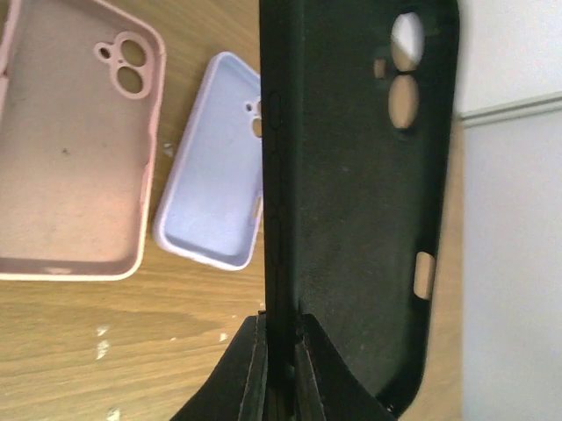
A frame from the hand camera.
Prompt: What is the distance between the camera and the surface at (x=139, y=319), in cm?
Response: 20.5

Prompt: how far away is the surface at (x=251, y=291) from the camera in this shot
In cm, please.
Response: 27.1

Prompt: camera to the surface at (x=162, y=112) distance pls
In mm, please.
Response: 221

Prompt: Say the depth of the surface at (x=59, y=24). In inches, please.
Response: 7.0

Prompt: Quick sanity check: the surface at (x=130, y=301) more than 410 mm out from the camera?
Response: no

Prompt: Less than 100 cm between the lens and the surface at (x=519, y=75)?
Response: yes

